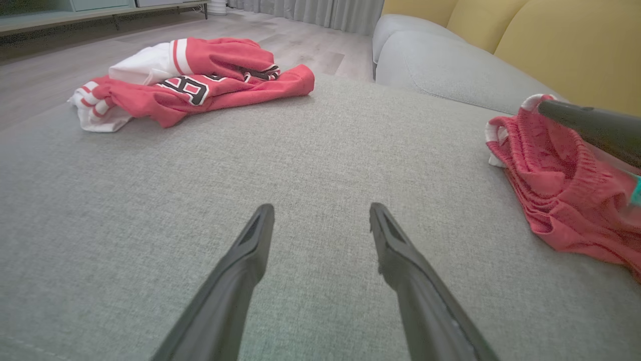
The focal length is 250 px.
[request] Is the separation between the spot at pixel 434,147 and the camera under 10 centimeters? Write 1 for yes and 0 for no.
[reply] 0
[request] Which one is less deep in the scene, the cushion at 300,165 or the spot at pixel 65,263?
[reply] The spot at pixel 65,263.
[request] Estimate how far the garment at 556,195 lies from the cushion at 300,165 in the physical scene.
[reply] Approximately 19.8 centimeters.
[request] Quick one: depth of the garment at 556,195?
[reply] Approximately 17.9 centimeters.
